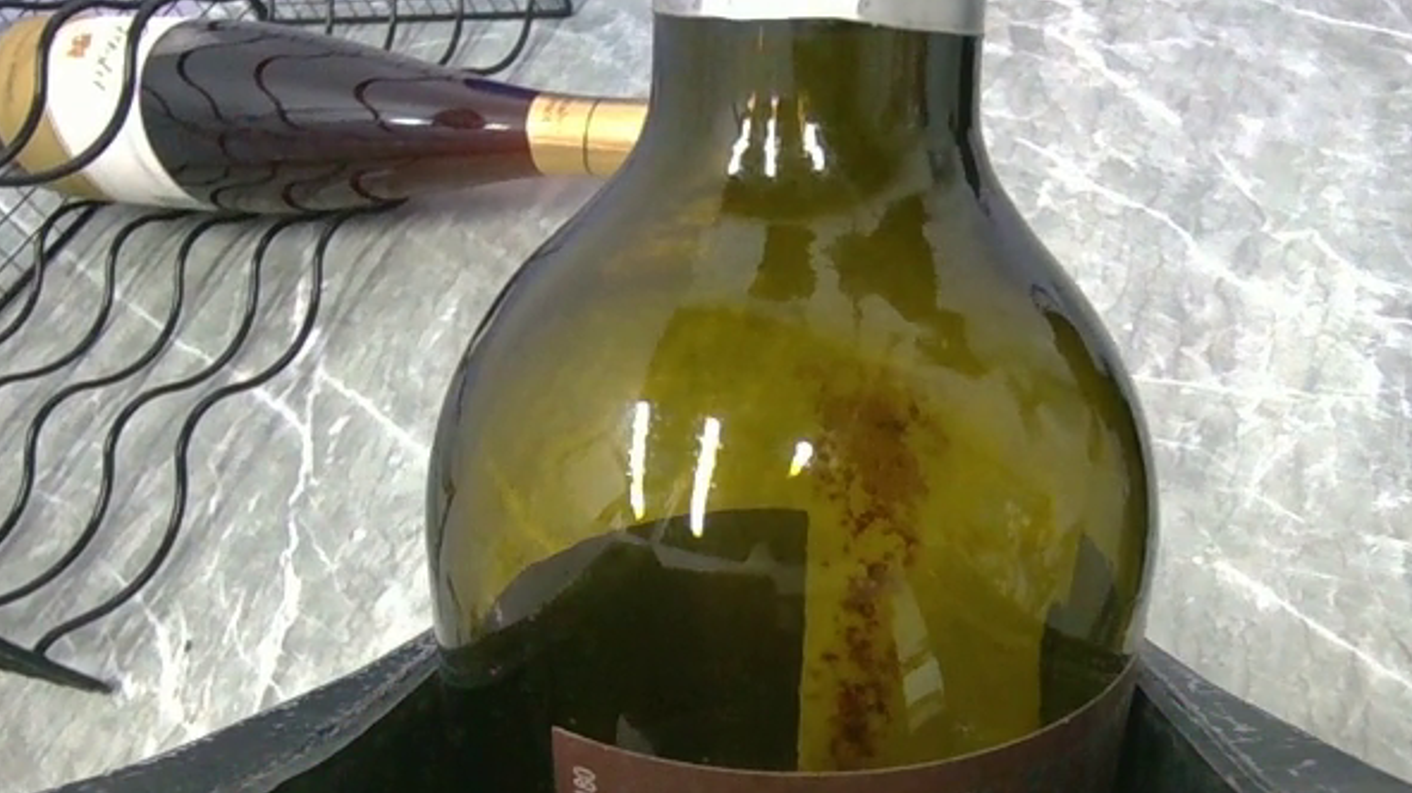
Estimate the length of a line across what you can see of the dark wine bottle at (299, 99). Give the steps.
Actual size ≈ 7.0 cm
Endpoints: (292, 210), (305, 29)
Size in pixels = √((305 - 292)² + (210 - 29)²) = 181 px
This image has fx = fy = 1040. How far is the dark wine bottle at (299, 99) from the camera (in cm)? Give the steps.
Distance = focal length × actual size / size in pixels = 1040 × 7.0 / 181 = 40.2 cm
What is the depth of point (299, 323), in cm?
40.7
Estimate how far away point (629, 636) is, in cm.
8.3
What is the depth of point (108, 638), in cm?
33.5
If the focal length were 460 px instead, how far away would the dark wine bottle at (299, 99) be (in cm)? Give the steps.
Distance = focal length × actual size / size in pixels = 460 × 7.0 / 181 = 17.8 cm
